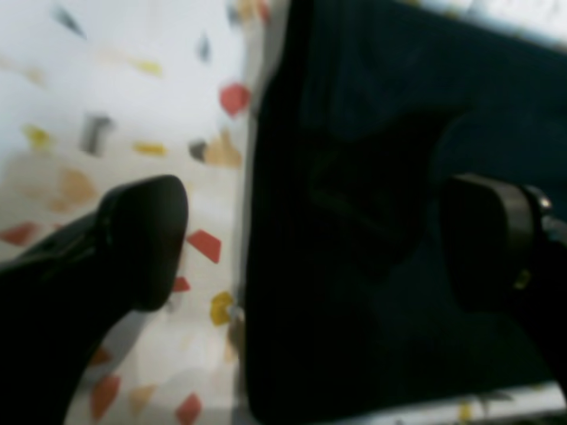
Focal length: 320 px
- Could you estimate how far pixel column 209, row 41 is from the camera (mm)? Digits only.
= 125
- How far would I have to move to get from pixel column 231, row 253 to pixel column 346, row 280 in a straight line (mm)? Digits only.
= 46
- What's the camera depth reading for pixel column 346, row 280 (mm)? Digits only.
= 115
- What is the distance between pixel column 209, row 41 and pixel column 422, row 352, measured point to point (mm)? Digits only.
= 145
